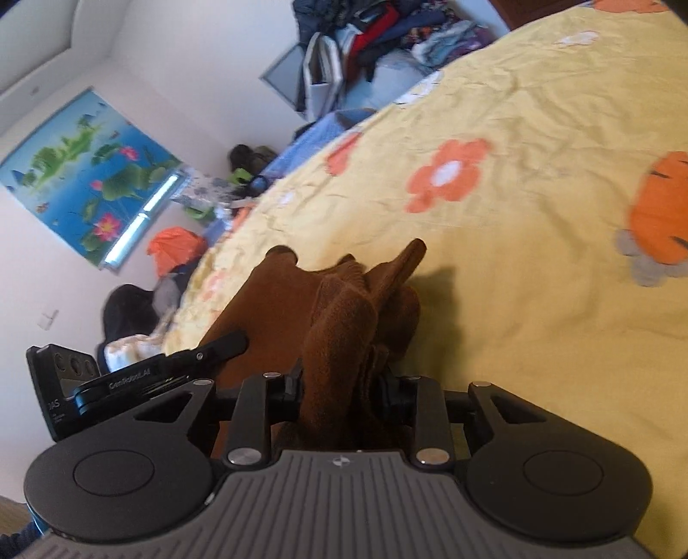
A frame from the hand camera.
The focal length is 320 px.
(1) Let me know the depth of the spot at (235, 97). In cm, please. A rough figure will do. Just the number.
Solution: 235
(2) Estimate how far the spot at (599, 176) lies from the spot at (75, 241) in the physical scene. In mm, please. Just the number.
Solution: 2658
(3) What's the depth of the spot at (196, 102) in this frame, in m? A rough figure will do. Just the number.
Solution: 2.42
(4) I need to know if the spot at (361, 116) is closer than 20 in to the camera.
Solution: No
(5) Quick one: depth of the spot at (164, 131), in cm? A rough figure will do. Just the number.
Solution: 236
